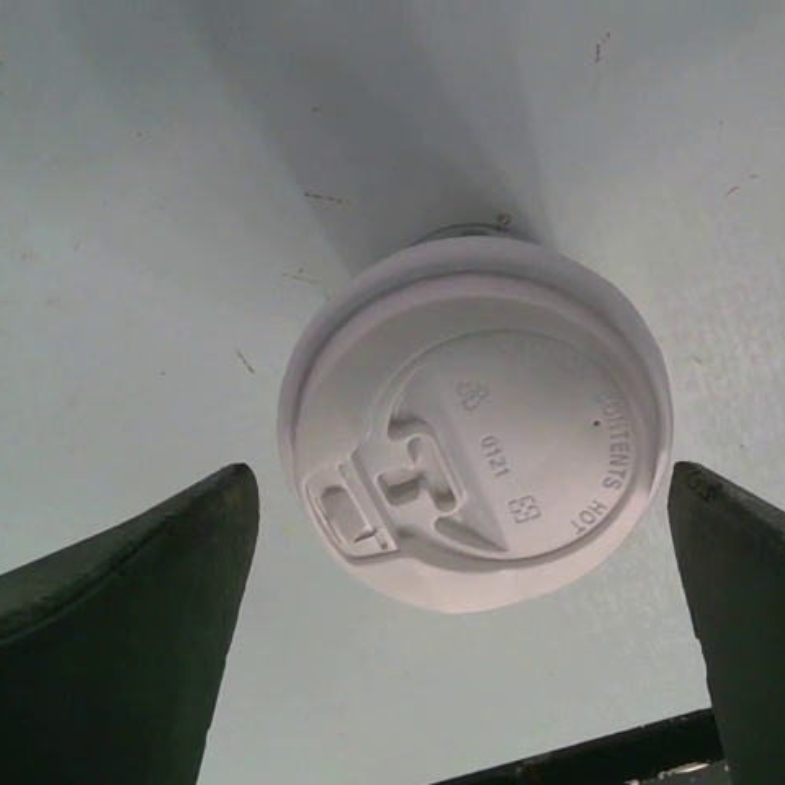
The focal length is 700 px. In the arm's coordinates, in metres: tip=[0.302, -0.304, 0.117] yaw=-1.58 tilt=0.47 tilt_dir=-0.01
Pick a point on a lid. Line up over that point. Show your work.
Lid: pixel (478, 408)
Spot straight below the gripper: (462, 477)
Offset right in the image ≈ 0.004 m
Offset up in the image ≈ 0.017 m
Image right, in the arm's axes = (cos(yaw), sin(yaw)) = (cos(-1.58), sin(-1.58)) = (-0.009, -1.000)
Image up, in the arm's axes = (-sin(yaw), cos(yaw)) = (1.000, -0.009)
Move = offset right * image right + offset up * image up = 0.004 * (-0.009, -1.000) + 0.017 * (1.000, -0.009) = (0.017, -0.004) m
Target = tip + move = (0.302, -0.304) + (0.017, -0.004) = (0.319, -0.308) m
Distance to move = sqrt(0.017^2 + (-0.004)^2) = 0.017 m
Lined up already (within 0.02 m)? 0.017 < 0.02, so yes
